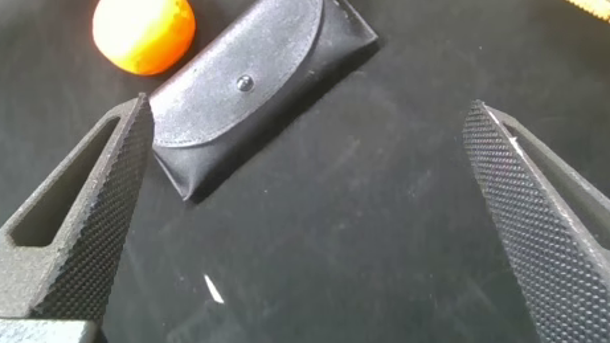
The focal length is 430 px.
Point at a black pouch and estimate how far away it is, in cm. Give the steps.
Pixel: (301, 29)
Opposite edges: (215, 39), (278, 113)
Size in the image = sqrt((278 - 215)**2 + (113 - 39)**2) = 97 px
Physical size ~ 6.4 cm
Depth = focal length * physical size / size in the image = 430 * 6.4 / 97 = 28.4 cm
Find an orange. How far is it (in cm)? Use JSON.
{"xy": [142, 25], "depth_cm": 30.3}
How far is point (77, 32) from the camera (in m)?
0.411
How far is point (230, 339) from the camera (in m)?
0.241
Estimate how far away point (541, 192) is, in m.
0.093
